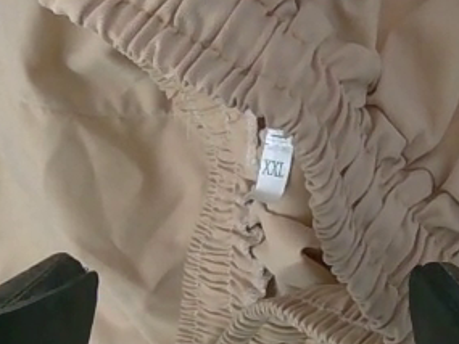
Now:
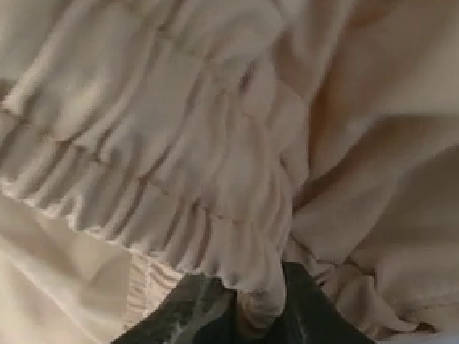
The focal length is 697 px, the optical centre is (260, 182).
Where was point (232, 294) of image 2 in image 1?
moved
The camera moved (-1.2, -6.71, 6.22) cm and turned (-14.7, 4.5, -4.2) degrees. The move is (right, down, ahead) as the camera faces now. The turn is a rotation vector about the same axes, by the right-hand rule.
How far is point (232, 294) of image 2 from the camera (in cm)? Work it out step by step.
Same point in image 1: it moved, so can't triangulate
Depth by eye ≈ 11.5 cm
